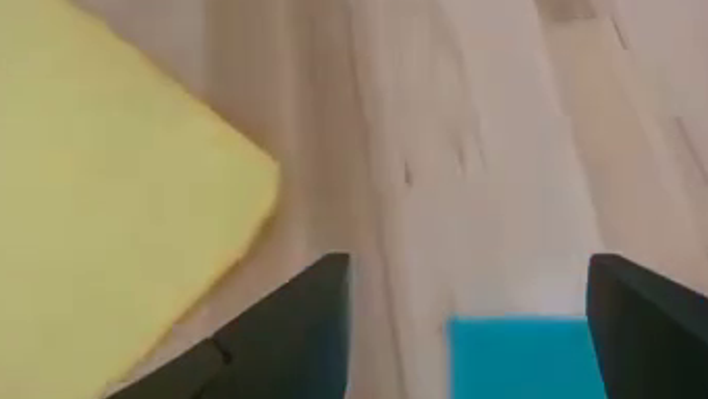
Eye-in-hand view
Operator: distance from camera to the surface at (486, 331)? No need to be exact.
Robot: about 28 cm
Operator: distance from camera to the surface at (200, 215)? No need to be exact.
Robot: about 31 cm
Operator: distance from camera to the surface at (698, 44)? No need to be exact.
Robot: about 33 cm
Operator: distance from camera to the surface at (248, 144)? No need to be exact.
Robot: about 33 cm
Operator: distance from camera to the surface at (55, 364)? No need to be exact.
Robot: about 29 cm
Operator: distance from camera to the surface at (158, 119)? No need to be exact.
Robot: about 34 cm
